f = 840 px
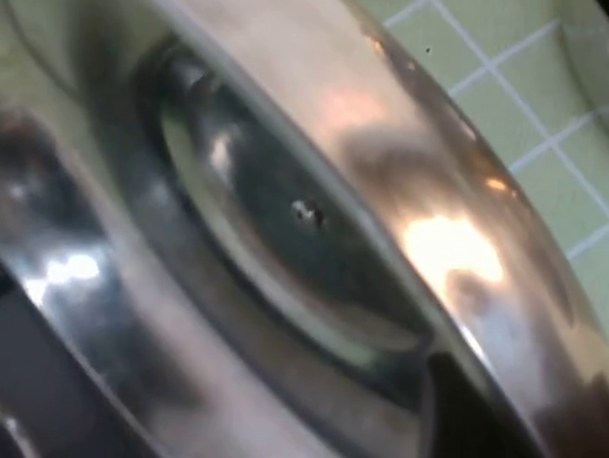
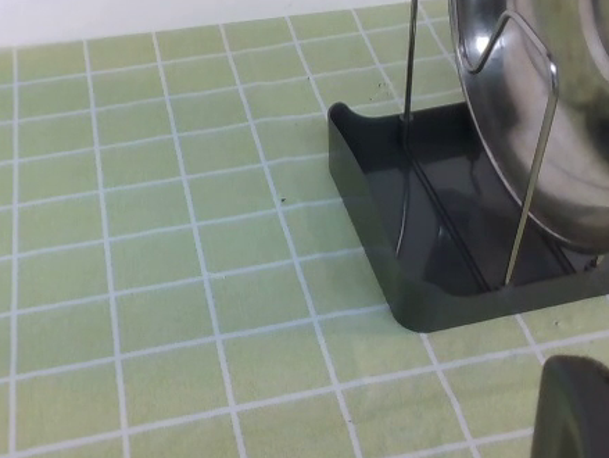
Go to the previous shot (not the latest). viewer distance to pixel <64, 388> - 13.4 inches
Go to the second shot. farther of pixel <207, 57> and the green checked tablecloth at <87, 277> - pixel <207, 57>
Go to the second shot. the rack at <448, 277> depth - 17.6 inches
